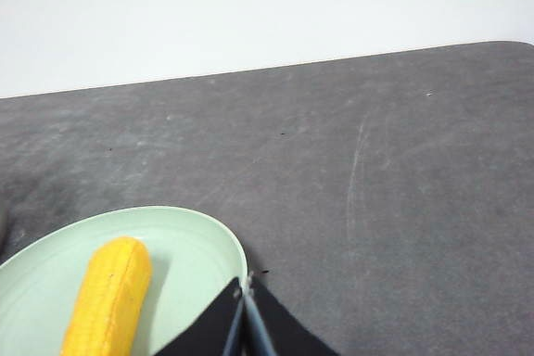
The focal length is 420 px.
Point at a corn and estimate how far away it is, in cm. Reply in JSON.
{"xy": [104, 323], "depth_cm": 24.0}
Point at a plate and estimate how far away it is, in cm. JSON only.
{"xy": [6, 333], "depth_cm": 28.9}
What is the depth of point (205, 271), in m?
0.313
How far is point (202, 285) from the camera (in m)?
0.302
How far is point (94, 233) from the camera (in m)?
0.356
